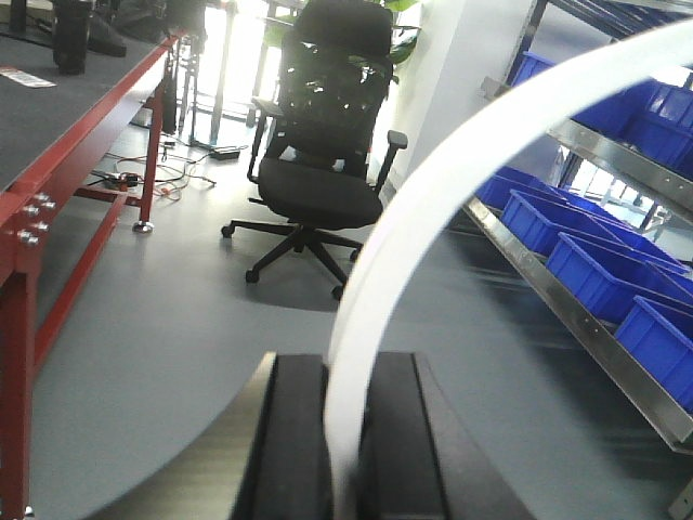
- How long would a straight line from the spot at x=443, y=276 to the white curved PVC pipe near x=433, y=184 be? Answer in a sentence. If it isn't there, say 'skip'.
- The distance from the spot at x=443, y=276 to the white curved PVC pipe near x=433, y=184 is 8.2 ft.
